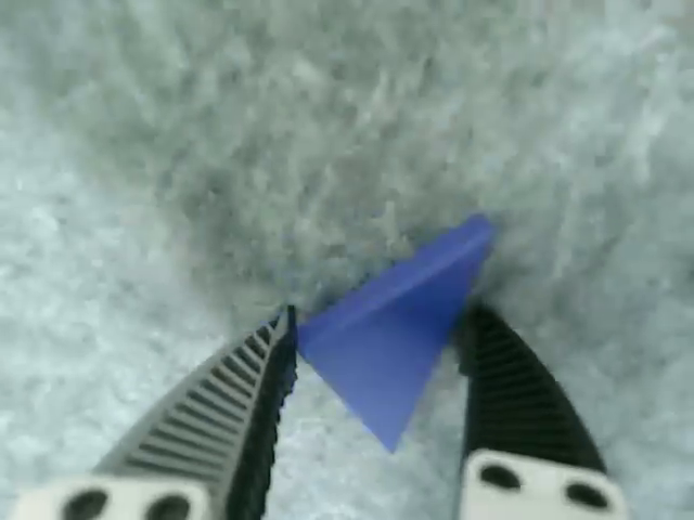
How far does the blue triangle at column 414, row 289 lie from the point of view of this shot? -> 4.0 in from the camera.
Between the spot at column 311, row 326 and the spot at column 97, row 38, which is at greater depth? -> The spot at column 311, row 326, I'd say.
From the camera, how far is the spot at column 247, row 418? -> Roughly 3.4 in from the viewpoint.
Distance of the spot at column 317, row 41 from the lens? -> Depth: 3.3 in.
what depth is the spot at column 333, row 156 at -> I'd estimate 3.7 in.
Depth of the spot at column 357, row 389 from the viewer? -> Close to 4.5 in.
